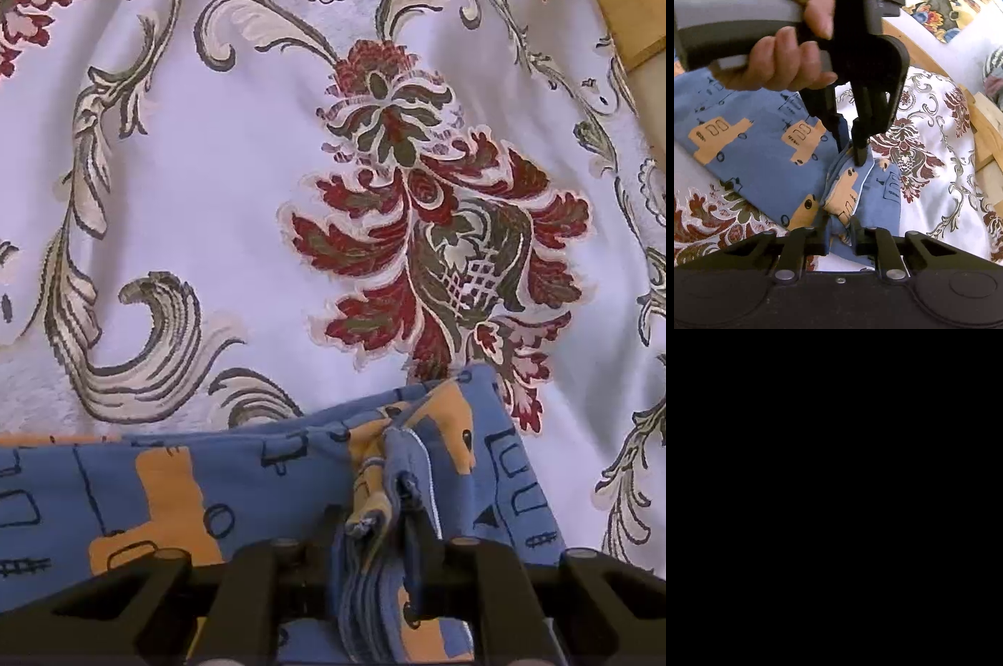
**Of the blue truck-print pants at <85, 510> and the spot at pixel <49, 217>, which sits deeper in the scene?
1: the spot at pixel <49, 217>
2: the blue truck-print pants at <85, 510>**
1

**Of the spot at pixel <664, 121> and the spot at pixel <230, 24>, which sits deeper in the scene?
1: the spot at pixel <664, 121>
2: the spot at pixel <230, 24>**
1

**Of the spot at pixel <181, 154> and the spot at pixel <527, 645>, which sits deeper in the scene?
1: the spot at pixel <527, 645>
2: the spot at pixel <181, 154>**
2

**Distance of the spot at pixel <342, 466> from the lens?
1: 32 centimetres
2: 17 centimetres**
2

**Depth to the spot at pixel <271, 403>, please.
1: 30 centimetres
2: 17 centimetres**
2

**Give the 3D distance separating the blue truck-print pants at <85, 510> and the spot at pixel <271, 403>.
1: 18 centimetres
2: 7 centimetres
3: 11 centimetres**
2

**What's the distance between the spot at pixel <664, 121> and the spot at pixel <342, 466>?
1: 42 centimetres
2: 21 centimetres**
1

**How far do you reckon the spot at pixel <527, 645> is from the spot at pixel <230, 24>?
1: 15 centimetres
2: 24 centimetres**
2

